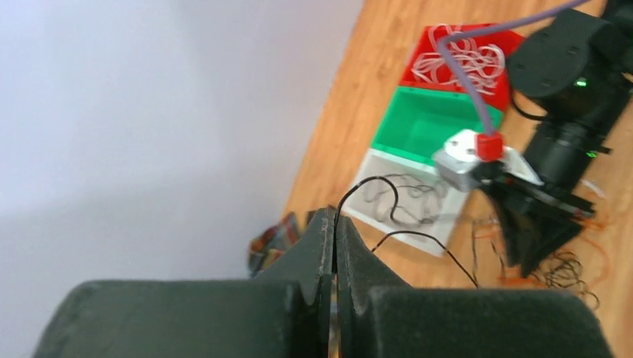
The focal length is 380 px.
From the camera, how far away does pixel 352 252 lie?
0.100 m

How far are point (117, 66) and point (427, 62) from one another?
1.708ft

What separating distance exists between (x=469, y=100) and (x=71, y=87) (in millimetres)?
610

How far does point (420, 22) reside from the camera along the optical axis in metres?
0.779

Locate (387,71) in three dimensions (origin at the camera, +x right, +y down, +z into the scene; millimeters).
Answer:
(154, -232, 800)

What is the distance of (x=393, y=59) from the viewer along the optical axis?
800 millimetres

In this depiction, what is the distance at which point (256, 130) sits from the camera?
81.5 centimetres

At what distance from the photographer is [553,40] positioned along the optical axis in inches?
10.54

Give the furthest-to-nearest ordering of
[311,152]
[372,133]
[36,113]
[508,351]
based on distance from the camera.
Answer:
[311,152], [372,133], [36,113], [508,351]

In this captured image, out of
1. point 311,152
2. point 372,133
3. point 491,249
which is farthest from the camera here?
point 311,152

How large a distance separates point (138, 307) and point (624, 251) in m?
0.552

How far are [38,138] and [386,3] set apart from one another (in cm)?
74.4

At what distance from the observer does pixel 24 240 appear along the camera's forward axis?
594 millimetres

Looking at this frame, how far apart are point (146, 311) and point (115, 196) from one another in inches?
27.99

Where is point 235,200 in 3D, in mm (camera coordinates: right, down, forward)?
(-170, 45, 813)

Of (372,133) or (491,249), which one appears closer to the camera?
(491,249)

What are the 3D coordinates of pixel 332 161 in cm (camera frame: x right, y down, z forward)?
(3.7, -4.0, 83.3)

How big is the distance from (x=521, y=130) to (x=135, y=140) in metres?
0.636

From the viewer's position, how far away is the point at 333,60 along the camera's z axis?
91.5 centimetres

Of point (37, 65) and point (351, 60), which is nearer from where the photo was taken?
point (37, 65)

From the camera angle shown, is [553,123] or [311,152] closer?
[553,123]

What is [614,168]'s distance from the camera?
457 mm

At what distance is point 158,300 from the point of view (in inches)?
1.36
